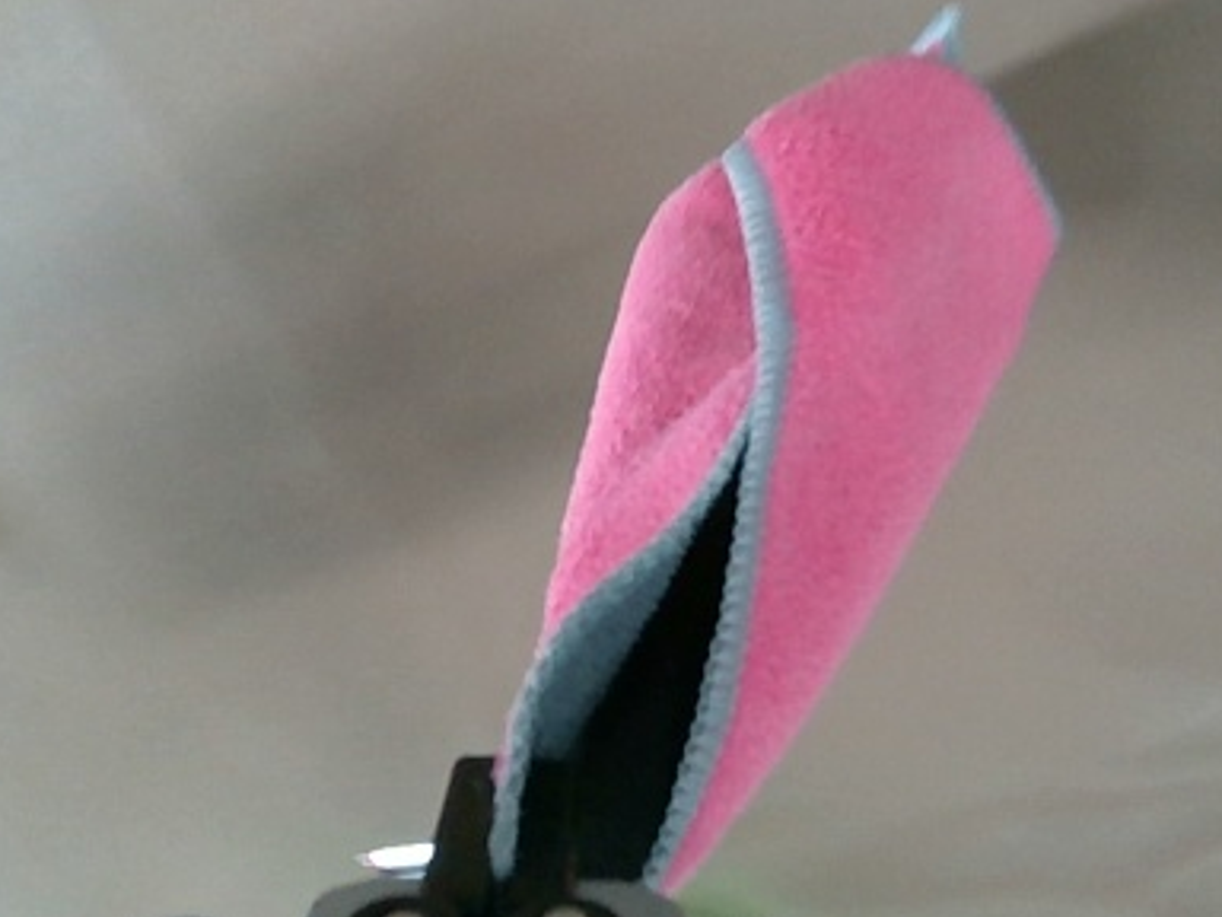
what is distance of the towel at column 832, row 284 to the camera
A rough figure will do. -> Approximately 16 centimetres.
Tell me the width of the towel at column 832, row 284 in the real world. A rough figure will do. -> Looks like 5 centimetres.
